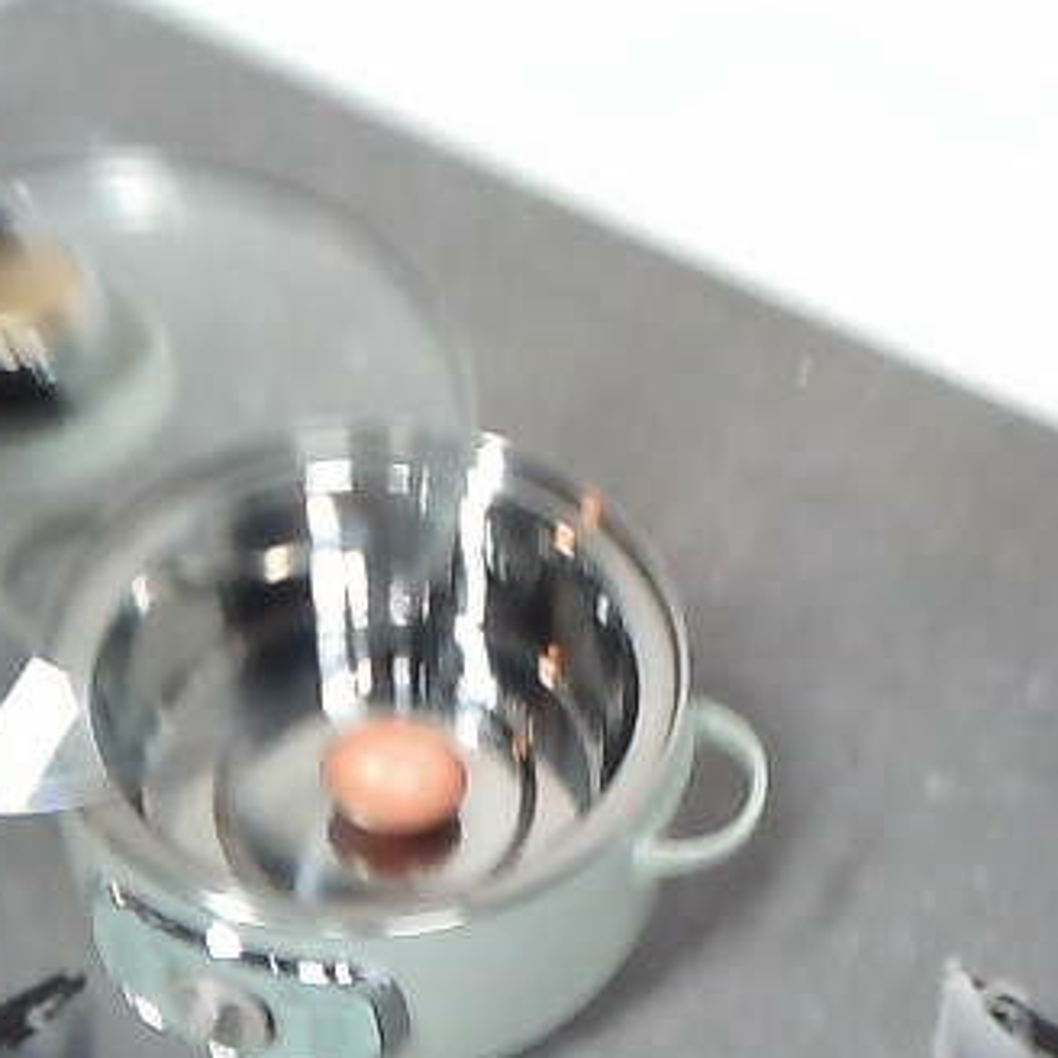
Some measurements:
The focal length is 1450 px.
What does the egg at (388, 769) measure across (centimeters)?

5.6 cm

